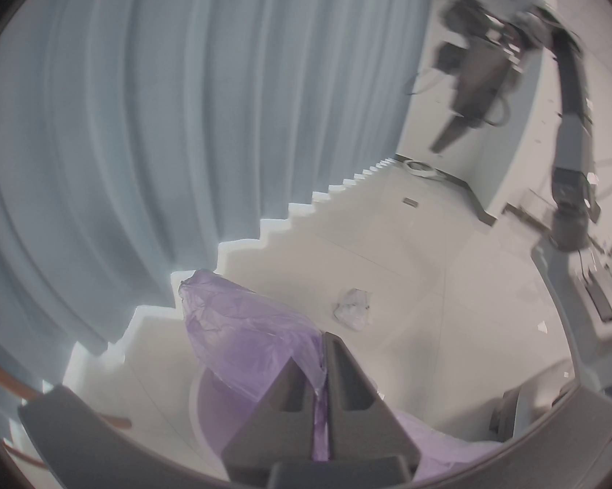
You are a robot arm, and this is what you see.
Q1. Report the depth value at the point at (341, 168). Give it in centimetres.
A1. 116.8 centimetres.

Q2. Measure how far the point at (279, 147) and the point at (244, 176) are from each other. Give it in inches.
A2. 7.2 inches.

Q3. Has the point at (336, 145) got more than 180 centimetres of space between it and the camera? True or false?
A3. False.

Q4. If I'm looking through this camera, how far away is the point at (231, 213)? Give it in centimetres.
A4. 62.8 centimetres.

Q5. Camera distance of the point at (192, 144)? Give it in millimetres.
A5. 355 millimetres.

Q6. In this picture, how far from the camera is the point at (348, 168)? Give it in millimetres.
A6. 1244 millimetres.

